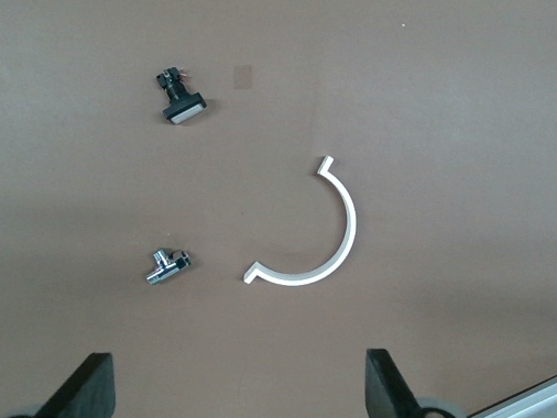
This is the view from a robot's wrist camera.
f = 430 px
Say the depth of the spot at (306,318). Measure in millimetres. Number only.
584
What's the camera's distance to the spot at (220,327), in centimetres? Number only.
57.8
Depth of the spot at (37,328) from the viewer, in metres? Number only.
0.562
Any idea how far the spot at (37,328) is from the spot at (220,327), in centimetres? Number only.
24.4
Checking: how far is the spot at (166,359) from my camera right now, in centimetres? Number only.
57.9
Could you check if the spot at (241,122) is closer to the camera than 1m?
Yes.
